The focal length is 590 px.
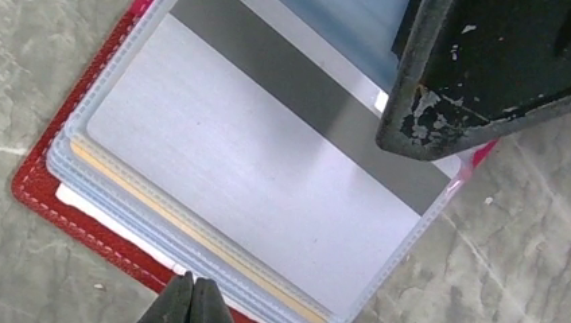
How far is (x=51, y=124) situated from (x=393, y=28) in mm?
93

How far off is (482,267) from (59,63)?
5.48 inches

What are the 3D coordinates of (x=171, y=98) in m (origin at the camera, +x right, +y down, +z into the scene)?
(-0.028, -0.015, 0.143)

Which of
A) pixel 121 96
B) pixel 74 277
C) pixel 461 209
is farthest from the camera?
pixel 461 209

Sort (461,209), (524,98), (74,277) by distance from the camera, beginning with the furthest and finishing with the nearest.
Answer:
(461,209), (74,277), (524,98)

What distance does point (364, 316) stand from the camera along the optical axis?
0.183 meters

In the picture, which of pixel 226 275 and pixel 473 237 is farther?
pixel 473 237

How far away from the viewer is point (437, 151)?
0.122m

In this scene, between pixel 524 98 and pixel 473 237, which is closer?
pixel 524 98

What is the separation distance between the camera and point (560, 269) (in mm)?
194

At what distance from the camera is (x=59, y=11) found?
14.9cm

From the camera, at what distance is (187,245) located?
0.499ft

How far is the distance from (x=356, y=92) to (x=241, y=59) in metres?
0.031

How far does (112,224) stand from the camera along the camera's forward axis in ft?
0.501

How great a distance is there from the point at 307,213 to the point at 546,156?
0.079 meters

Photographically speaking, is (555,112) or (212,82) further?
(212,82)

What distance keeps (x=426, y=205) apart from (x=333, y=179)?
0.028 metres

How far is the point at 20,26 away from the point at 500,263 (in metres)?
0.156

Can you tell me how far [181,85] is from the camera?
0.143 m

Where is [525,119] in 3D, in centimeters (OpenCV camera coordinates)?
(4.3, -0.7, 11.2)

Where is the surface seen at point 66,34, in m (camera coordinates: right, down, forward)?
(-0.057, -0.033, 0.150)

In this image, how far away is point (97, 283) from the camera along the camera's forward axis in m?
0.162

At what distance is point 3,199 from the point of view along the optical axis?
0.501ft
